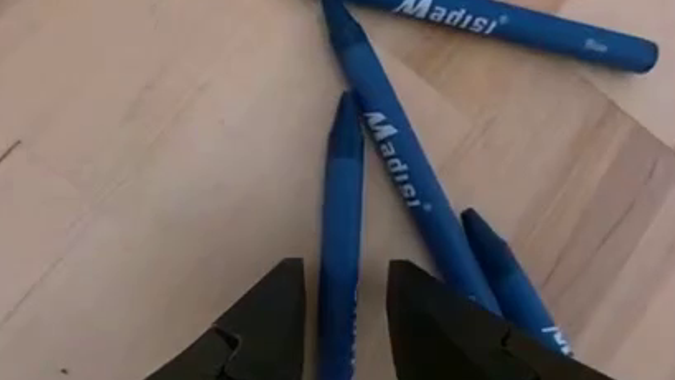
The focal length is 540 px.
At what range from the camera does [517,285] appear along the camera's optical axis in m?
0.110

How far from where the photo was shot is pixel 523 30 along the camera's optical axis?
11.9 cm

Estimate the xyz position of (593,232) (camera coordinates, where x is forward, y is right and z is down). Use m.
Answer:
(0.122, 0.056, 0.009)

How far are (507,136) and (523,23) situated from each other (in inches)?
0.96

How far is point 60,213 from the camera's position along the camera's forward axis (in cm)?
10.0

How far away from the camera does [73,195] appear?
0.101 m

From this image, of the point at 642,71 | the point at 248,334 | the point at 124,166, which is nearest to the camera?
the point at 248,334

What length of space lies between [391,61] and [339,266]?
0.046 m

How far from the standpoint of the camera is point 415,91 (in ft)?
0.385

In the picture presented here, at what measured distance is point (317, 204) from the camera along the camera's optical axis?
0.361 ft

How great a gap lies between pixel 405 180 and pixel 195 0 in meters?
0.058

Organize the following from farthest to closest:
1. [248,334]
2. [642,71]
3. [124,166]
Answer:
1. [642,71]
2. [124,166]
3. [248,334]

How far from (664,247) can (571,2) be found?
59 millimetres

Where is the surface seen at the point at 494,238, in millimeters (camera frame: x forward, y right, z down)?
(112, 32, 10)

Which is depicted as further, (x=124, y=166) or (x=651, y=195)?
(x=651, y=195)

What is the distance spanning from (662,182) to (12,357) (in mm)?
142

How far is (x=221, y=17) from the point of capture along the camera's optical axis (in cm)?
11.1

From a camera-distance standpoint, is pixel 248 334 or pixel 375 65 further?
pixel 375 65

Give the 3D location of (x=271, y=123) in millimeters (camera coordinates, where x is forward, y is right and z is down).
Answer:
(110, -14, -14)

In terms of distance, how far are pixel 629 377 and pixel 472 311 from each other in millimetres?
60

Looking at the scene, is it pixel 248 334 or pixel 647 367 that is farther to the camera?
pixel 647 367

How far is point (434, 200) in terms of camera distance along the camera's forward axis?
4.31 inches

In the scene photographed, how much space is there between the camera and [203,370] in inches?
2.41
